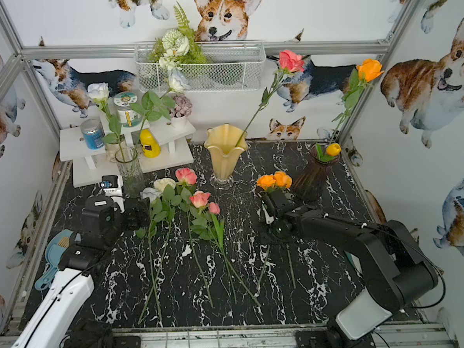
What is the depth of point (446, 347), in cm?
77.8
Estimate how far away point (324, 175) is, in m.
0.957
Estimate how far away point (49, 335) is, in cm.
44.7
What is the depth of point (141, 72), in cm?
90.4
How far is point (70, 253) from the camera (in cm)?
56.7
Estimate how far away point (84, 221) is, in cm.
58.2
